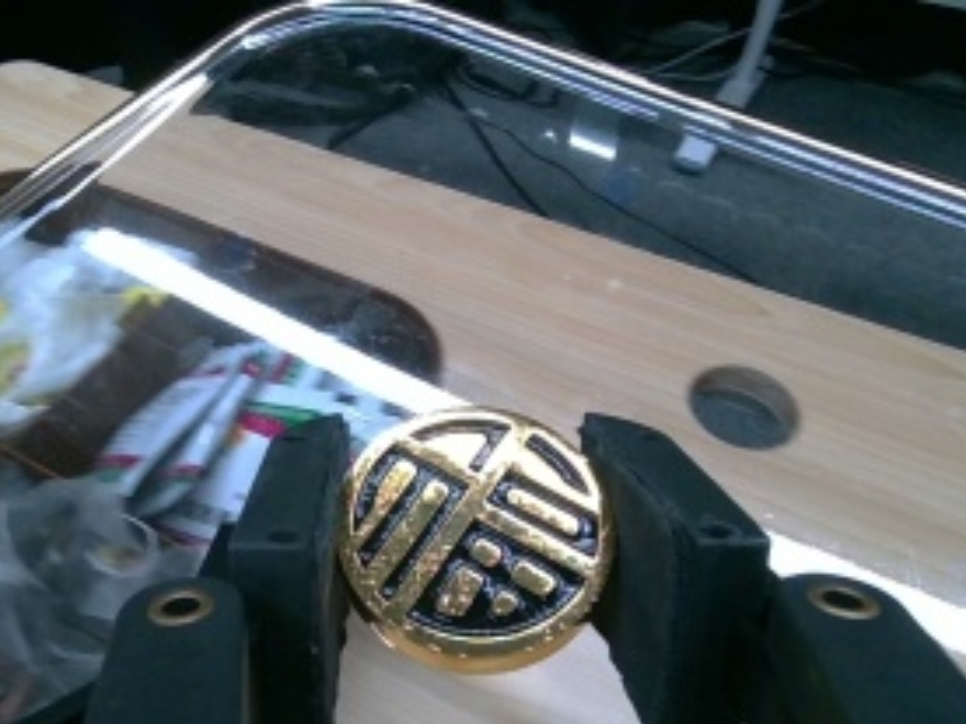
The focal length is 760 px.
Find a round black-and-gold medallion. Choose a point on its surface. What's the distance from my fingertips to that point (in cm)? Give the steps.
Where the fingertips would meet: pixel (457, 463), depth ~ 11.2 cm
Round black-and-gold medallion: pixel (474, 533), depth ~ 8.9 cm
Ahead = object depth - fingertip depth = 8.9 - 11.2 = -2.3 cm
Right of the fingertips ~ 0.0 cm
Down from the fingertips ~ 0.7 cm
Distance = sqrt(ahead**2 + right**2 + down**2) = sqrt((-2.3)**2 + 0.0**2 + 0.7**2) = 2.4 cm
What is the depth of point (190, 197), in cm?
44.9
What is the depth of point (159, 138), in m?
0.487
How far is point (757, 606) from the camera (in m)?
0.073
